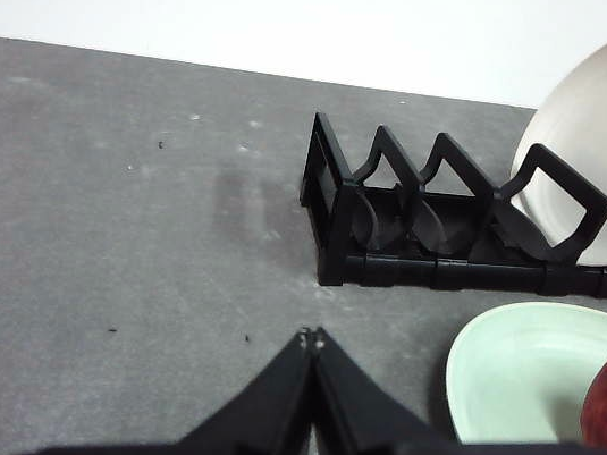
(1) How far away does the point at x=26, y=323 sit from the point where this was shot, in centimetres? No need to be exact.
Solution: ~28 centimetres
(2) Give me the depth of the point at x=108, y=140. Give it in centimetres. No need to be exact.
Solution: ~48 centimetres
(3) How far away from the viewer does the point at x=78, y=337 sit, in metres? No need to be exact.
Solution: ~0.28 metres
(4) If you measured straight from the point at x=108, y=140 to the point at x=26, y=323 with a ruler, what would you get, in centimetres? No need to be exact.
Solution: ~24 centimetres
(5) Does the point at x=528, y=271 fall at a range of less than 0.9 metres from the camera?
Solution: Yes
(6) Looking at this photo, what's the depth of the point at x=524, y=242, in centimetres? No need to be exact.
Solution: ~40 centimetres
